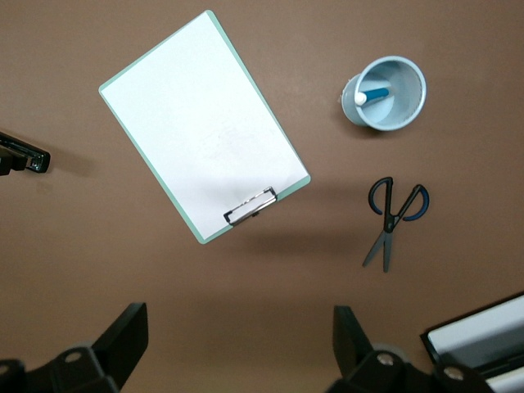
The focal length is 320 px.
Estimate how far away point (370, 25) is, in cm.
47.0
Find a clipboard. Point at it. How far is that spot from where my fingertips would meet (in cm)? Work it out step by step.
Where the fingertips would meet: pixel (243, 313), depth ≈ 16.4 cm
Clipboard: pixel (188, 104), depth ≈ 50.6 cm
Forward = object depth - fingertip depth = 50.6 - 16.4 = 34.2 cm
Right of the fingertips ≈ -11.0 cm
Down from the fingertips ≈ -21.0 cm
Distance = √(forward² + right² + down²) = √(34.2² + (-11.0)² + (-21.0)²) = 41.6 cm
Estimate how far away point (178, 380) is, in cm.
61.3
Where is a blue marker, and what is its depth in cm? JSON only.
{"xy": [363, 97], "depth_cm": 38.2}
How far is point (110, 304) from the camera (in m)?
0.588
